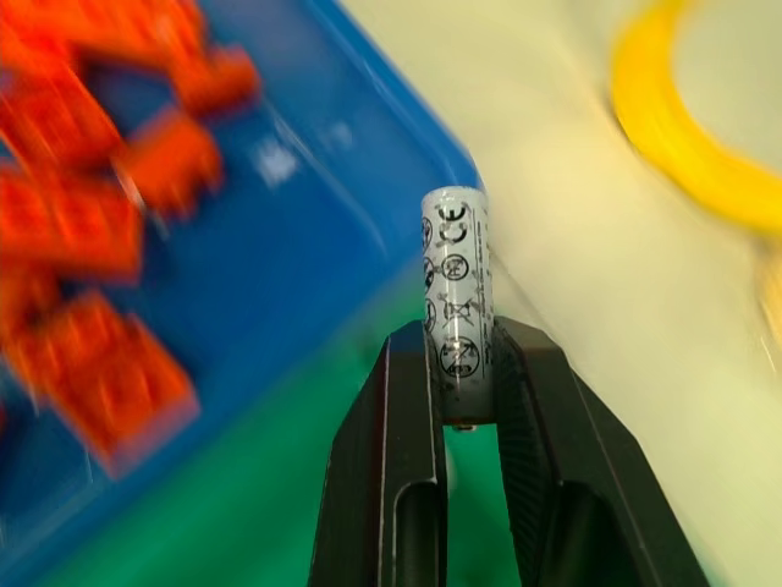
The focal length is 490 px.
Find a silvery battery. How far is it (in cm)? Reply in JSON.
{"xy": [457, 289], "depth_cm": 9.3}
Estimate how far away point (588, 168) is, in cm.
24.0
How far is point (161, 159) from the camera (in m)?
0.17
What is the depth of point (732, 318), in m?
0.24
